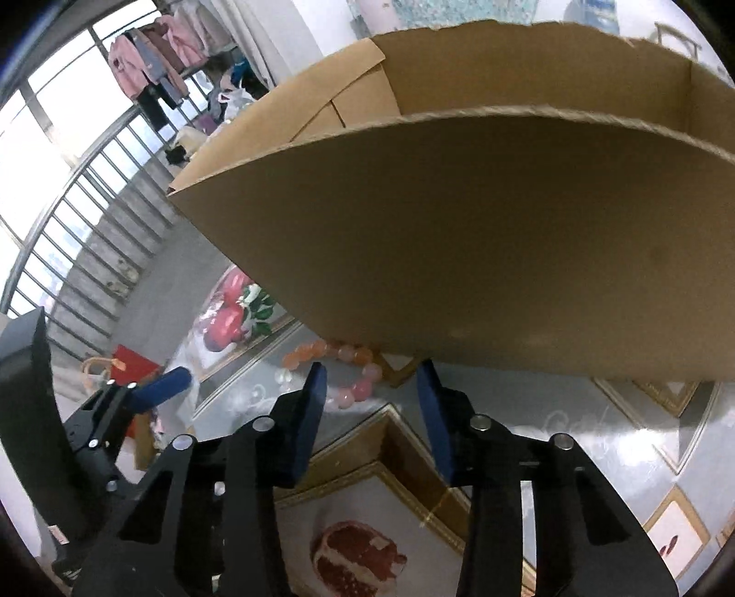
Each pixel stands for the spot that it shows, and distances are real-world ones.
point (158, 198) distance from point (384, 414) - 244.2 cm
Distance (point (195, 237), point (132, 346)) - 81.3 cm
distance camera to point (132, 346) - 127.2 cm
